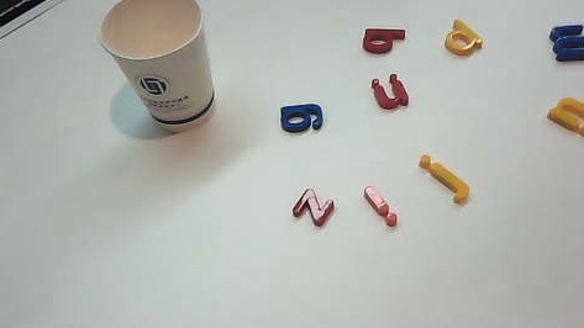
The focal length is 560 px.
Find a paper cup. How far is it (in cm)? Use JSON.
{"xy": [153, 30], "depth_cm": 42.0}
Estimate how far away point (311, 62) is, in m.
0.458
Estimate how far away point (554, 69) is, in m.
0.416
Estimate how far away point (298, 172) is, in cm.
40.1
